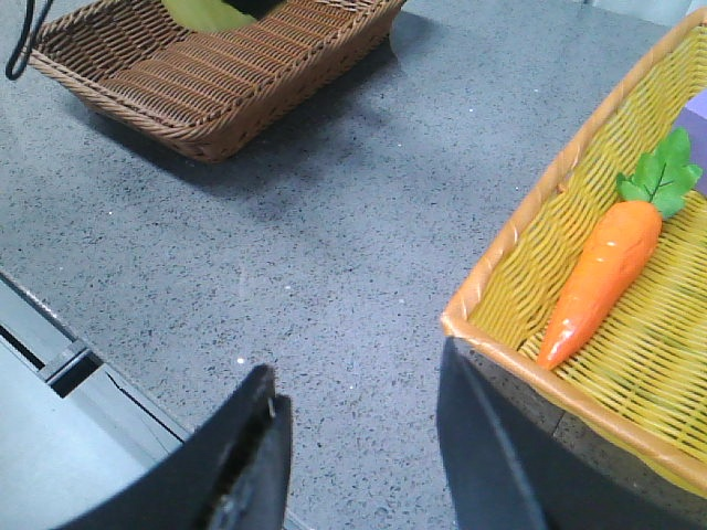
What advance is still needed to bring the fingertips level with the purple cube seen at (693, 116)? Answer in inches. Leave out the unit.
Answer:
11.5
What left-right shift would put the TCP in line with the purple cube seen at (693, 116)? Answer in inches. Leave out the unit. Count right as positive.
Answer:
9.2
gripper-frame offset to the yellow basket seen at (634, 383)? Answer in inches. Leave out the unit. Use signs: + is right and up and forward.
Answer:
6.4, -4.5, 7.0
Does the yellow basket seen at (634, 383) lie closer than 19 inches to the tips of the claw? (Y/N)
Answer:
Y.
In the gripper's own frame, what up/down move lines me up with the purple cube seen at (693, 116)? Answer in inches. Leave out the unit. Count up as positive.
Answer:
1.0
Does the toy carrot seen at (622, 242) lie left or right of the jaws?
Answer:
right
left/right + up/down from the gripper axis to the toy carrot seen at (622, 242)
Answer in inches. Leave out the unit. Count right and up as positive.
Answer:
6.6, -1.7
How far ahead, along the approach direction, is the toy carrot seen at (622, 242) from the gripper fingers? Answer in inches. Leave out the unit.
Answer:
9.0
